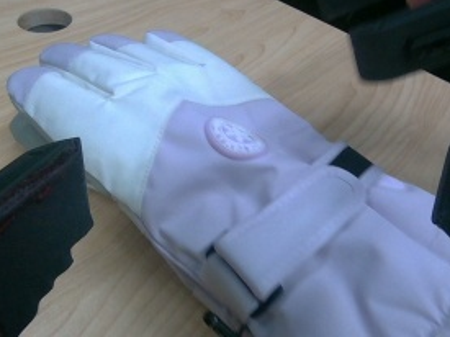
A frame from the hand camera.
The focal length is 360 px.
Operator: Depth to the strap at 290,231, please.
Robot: Depth: 14 centimeters.
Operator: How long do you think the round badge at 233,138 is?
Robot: I'd put the round badge at 233,138 at 3 centimeters.
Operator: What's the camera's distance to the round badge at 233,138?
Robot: 16 centimeters or so.
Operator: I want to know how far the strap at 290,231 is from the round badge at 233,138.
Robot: Approximately 5 centimeters.
